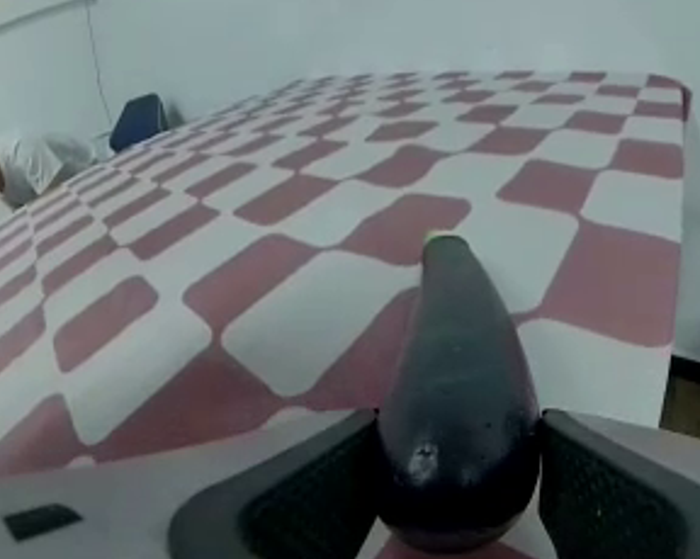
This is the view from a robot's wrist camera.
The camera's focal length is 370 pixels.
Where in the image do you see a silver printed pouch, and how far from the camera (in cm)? This image doesn't seem to have a silver printed pouch in it.
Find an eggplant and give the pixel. (455,399)
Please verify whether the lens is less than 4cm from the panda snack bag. The camera can't see the panda snack bag from here.
